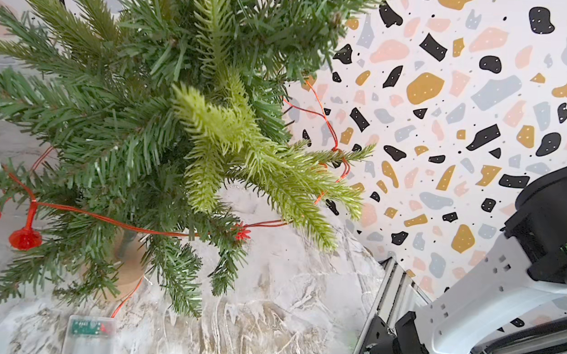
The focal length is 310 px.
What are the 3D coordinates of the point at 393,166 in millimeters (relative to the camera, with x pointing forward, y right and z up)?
(766, 249, 17)

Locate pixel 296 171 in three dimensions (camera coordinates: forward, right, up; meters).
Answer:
(0.164, 0.006, 0.002)

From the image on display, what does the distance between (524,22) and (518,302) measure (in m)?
0.493

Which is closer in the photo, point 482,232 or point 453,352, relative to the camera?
point 453,352

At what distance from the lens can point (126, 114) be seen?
0.614ft

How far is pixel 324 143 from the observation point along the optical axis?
32.30 inches

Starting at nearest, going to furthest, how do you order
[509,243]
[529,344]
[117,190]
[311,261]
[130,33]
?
[130,33], [117,190], [509,243], [311,261], [529,344]

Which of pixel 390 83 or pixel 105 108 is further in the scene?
pixel 390 83

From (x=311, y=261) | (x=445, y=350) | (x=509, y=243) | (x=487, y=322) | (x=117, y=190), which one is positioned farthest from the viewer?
(x=311, y=261)

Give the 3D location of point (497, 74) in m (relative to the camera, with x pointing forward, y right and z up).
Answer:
(0.658, 0.391, 0.173)

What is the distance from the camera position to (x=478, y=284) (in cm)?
38.3

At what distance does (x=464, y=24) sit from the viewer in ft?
2.173

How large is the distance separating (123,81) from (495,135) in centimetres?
69.8

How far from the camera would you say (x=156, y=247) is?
0.252 meters

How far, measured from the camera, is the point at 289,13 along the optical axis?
16.3 cm

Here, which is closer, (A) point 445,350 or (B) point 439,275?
(A) point 445,350

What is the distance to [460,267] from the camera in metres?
0.753

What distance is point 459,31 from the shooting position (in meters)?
0.668

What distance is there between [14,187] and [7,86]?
0.064 m

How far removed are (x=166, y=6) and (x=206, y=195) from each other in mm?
105

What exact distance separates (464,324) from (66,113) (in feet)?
1.551

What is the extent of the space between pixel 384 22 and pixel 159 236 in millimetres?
655

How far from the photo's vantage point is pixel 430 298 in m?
0.800
